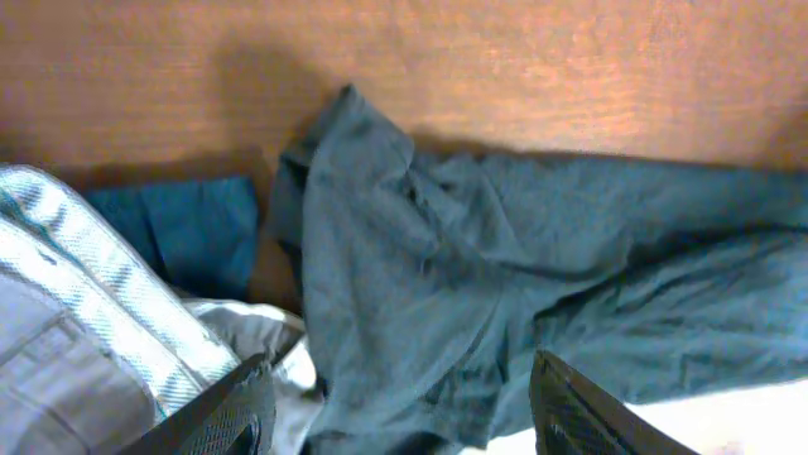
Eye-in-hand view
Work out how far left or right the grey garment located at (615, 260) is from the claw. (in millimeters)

right by 170 millimeters

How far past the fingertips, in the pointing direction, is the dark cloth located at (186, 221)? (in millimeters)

around 141 millimeters

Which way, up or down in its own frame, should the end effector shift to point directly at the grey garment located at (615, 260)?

down

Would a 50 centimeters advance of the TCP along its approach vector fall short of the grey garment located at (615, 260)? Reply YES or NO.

NO

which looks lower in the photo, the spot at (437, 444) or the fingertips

the spot at (437, 444)

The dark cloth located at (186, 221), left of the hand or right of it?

left

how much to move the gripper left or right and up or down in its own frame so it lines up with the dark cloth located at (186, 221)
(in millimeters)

left by 126 millimeters, down by 28 millimeters

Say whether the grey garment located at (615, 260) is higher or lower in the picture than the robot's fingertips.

higher

